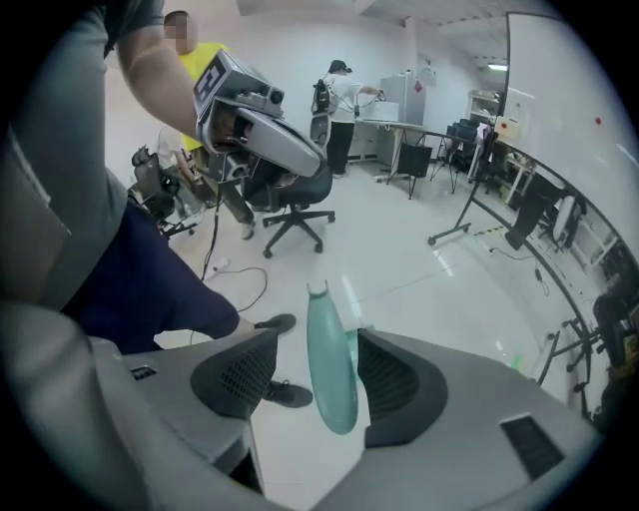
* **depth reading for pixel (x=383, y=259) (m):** 1.3
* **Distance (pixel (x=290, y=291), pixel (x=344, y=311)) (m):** 0.4
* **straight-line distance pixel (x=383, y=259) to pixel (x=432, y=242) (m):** 0.6
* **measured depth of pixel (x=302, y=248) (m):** 1.5
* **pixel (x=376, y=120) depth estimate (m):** 1.9
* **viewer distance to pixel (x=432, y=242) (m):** 1.2
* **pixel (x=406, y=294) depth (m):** 1.0
